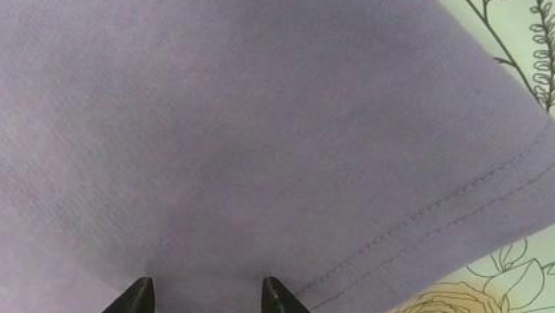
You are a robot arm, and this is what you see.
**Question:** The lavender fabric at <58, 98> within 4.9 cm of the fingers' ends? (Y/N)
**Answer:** N

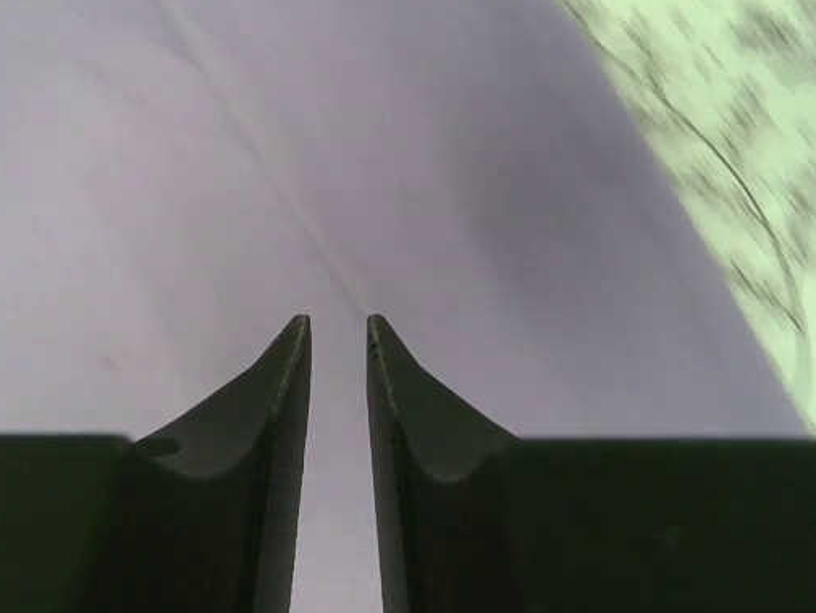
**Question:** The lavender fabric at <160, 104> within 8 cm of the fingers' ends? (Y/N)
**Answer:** N

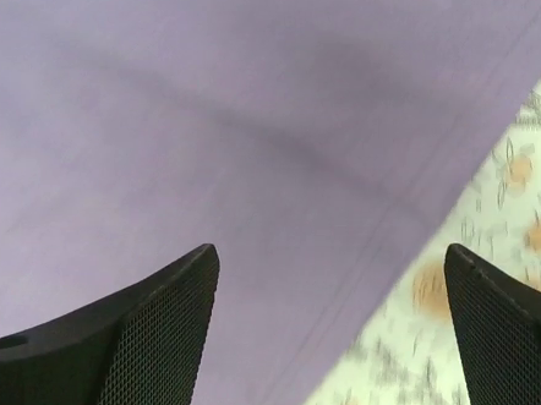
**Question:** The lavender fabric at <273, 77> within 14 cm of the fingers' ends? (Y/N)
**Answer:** Y

